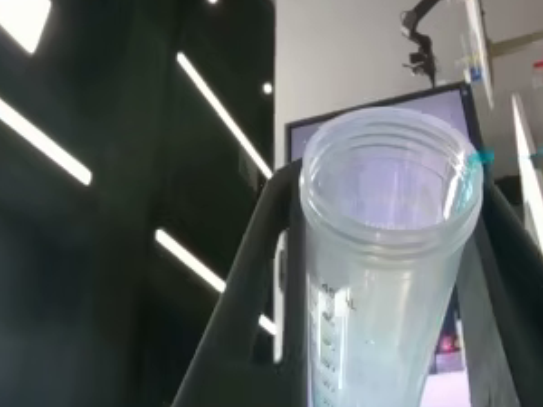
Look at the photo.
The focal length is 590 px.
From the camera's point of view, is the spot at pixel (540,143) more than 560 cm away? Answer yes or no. No
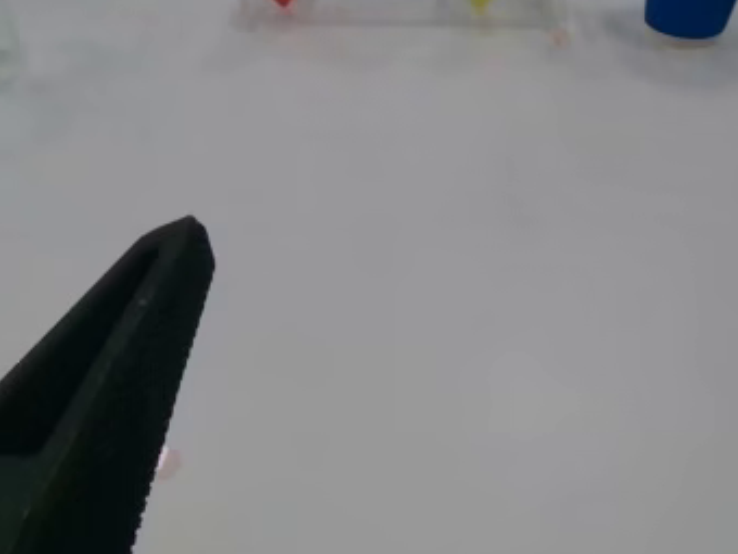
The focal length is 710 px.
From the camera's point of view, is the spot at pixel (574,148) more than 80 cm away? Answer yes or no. No
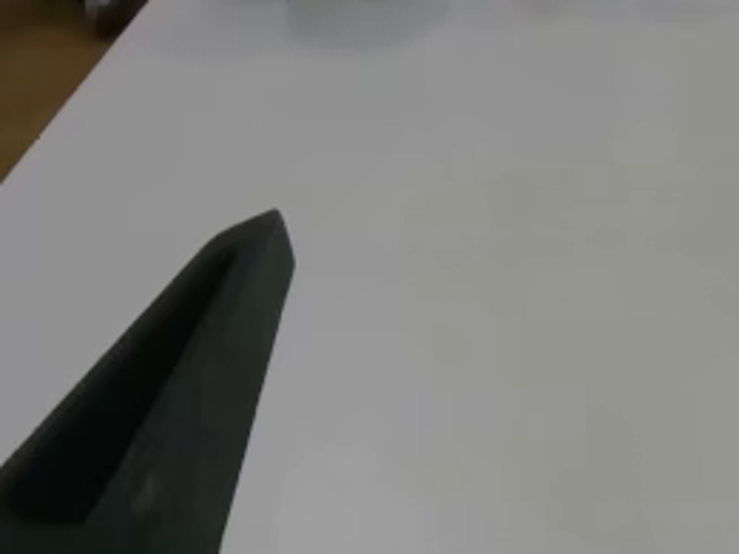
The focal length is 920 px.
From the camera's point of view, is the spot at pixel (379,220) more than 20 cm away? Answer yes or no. Yes
